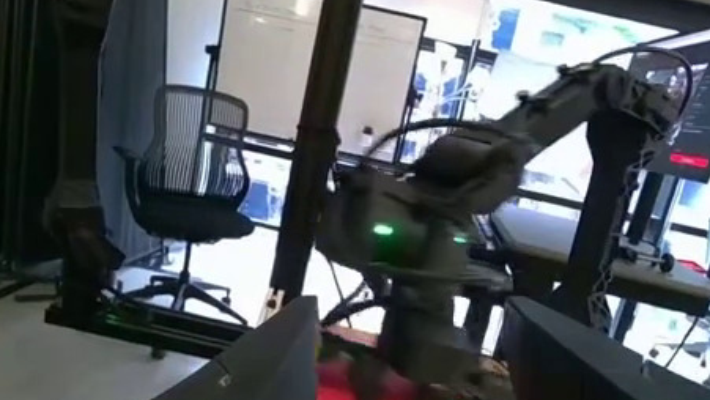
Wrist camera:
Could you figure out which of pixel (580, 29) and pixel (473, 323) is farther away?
Pixel (580, 29)
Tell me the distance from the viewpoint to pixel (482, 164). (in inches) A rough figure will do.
15in
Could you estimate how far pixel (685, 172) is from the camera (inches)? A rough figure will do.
38in
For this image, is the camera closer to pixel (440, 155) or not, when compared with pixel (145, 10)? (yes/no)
Yes
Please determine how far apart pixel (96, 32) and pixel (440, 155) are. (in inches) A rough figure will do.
16in
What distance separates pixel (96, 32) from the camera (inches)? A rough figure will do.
22in
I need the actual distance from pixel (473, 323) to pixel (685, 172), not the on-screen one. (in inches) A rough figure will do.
20in
